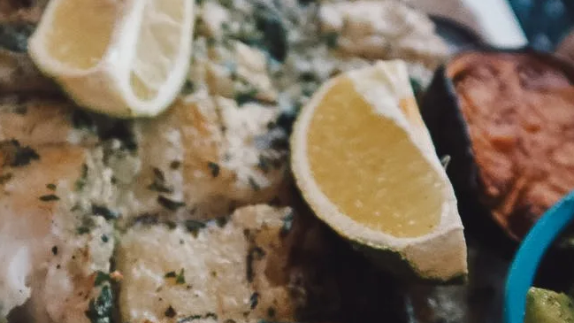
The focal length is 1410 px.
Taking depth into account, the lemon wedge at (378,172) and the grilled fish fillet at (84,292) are 2.9 inches apart.
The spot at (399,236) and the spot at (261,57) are 2.9 inches apart.
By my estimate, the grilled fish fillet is 12.5 inches from the camera.
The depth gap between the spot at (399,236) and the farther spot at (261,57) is 2.0 inches.
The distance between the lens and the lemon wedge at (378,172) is 12.8 inches.
